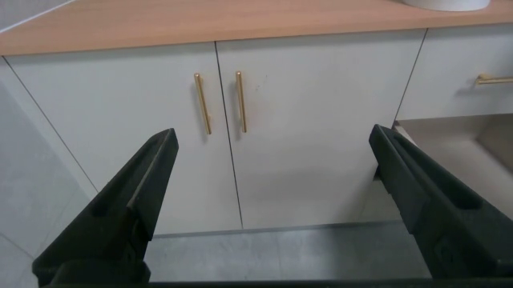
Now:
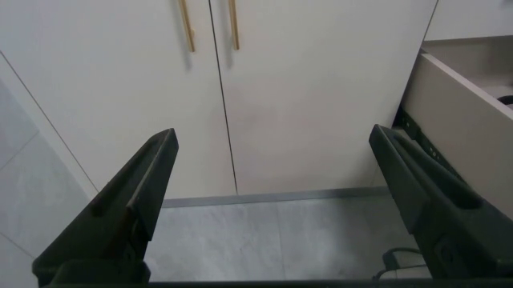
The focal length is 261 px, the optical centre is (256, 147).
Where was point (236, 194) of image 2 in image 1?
[241, 228]
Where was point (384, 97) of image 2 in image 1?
[366, 156]
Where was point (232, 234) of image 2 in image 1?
[237, 262]
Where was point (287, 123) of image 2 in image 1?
[285, 176]
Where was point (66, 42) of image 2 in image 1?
[108, 126]
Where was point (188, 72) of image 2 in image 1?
[204, 143]
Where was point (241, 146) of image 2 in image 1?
[246, 193]
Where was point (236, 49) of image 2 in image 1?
[244, 131]
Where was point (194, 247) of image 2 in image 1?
[205, 274]
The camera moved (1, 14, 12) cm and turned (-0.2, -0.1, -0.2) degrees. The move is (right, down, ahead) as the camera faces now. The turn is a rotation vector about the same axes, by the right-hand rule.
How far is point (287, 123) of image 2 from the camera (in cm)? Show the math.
Match in image 1: (285, 176)
Lens distortion: small
With the camera's turn undone = (285, 176) rotated by (0.2, 0.1, 0.2) degrees = (285, 175)
Shift in y = 175 − 123 = 52 px
Pixels from centre = 175 − 147 = 28 px
Depth = (focal length × move down − pixels from centre × move ahead) / shift = (261 × 14 − 28 × 12) / 52 = (3654 − 336) / 52 = 3318 / 52 = 63.8 cm
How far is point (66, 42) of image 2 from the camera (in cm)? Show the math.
Match in image 1: (108, 126)
Lens distortion: small
With the camera's turn undone = (108, 126) rotated by (0.2, 0.1, 0.2) degrees = (109, 125)
Shift in y = 125 − 42 = 83 px
Pixels from centre = 125 − 147 = -22 px
Depth = (focal length × move down − pixels from centre × move ahead) / shift = (261 × 14 − (-22) × 12) / 83 = (3654 − (-264)) / 83 = 3918 / 83 = 47.2 cm
